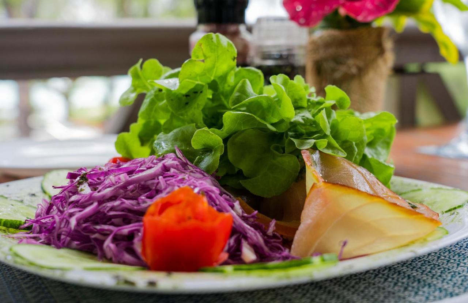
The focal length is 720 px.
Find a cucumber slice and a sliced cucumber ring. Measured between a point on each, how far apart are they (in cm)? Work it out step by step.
Cucumber slice: at (277, 264), depth ≈ 32.4 cm
Sliced cucumber ring: at (63, 258), depth ≈ 34.1 cm
Offset in the image plane ≈ 10.0 cm
Depth offset = 34.1 - 32.4 = 1.7 cm
Total distance = sqrt(offset in the image plane^2 + depth offset^2) = sqrt(10.0^2 + 1.7^2) = 10.1 cm
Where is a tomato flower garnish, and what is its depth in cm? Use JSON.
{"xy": [184, 233], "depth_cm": 33.3}
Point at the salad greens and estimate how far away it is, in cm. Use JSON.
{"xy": [246, 119], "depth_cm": 43.0}
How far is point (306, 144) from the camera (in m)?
0.430
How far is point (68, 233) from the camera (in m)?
0.383
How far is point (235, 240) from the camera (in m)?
0.375
